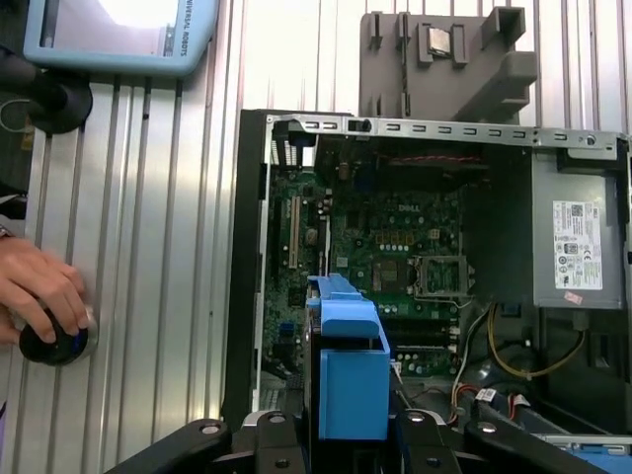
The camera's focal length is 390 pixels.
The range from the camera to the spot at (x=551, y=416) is 406 mm.
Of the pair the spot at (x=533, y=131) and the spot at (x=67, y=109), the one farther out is the spot at (x=67, y=109).
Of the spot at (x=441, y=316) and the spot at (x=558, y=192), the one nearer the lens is the spot at (x=558, y=192).
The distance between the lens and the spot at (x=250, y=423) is 118 mm.
